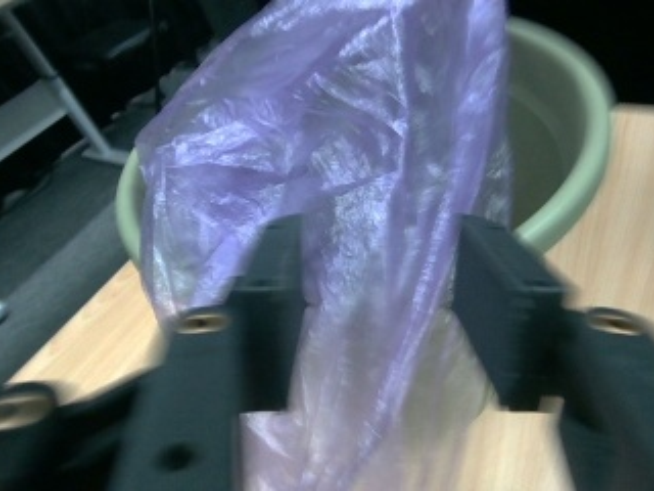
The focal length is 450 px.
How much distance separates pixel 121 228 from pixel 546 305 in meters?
0.167

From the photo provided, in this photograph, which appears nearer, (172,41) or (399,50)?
(399,50)

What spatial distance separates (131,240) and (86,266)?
60.85 inches

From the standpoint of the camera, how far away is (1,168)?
1860 millimetres

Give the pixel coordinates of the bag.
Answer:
(352, 185)

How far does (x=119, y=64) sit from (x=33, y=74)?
0.408 m

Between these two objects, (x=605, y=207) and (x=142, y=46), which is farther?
(x=142, y=46)

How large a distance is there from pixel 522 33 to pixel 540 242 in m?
0.132

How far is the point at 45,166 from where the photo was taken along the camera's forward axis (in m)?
2.005

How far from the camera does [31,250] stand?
1662mm

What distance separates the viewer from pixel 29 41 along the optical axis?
163.2 cm

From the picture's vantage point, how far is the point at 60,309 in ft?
4.658

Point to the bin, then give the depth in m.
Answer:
(569, 134), 0.185 m

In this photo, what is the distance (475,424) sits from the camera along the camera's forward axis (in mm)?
286

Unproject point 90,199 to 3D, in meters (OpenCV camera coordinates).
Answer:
(-0.944, -0.184, 1.812)

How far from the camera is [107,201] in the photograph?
177.1 cm

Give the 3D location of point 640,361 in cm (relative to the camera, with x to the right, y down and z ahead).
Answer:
(4.4, 1.6, 6.0)

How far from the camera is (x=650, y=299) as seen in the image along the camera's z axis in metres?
0.313

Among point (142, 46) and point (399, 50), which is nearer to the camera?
point (399, 50)
